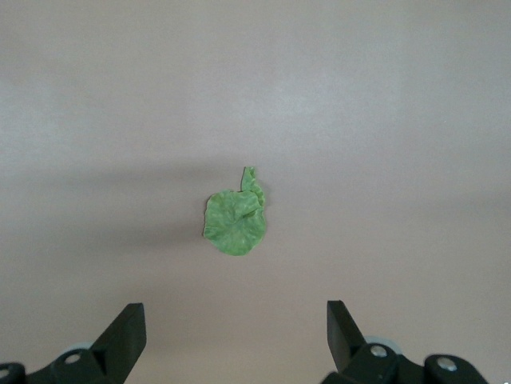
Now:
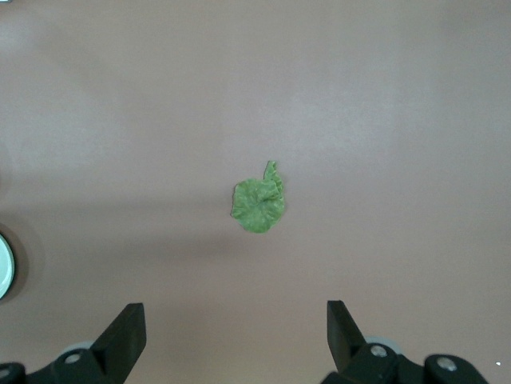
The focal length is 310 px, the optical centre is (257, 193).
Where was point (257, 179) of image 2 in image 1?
[234, 191]
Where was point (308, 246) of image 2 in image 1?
[298, 268]
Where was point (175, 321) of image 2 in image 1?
[139, 362]
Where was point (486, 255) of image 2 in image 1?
[499, 269]
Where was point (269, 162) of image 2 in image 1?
[246, 168]
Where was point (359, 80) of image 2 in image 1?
[358, 65]
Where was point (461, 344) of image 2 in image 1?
hidden
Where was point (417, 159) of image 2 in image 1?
[426, 162]
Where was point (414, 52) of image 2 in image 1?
[425, 30]
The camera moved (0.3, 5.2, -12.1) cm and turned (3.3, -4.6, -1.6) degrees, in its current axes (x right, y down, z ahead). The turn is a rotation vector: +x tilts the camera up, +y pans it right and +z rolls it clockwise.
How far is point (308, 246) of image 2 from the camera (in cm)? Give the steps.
Match in image 1: (298, 268)
Lens distortion: small
Corrected for the turn = (298, 268) rotated by (-3.3, 4.6, 1.6) degrees = (322, 290)
Disparity in y = 290 - 246 = 44 px
Pixels from centre = 290 - 193 = 97 px
Depth = (focal length * move down - pixels from centre * move ahead) / disparity = (310 * 5.2 - 97 * (-12.1)) / 44 = (1612 - (-1173.7)) / 44 = 2785.7 / 44 = 63.3 cm
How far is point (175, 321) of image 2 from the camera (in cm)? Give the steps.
Match in image 1: (139, 362)
Lens distortion: small
Corrected for the turn = (139, 362) rotated by (-3.3, 4.6, 1.6) degrees = (158, 378)
Disparity in y = 378 - 321 = 57 px
Pixels from centre = 378 - 193 = 185 px
Depth = (focal length * move down - pixels from centre * move ahead) / disparity = (310 * 5.2 - 185 * (-12.1)) / 57 = (1612 - (-2238.5)) / 57 = 3850.5 / 57 = 67.6 cm
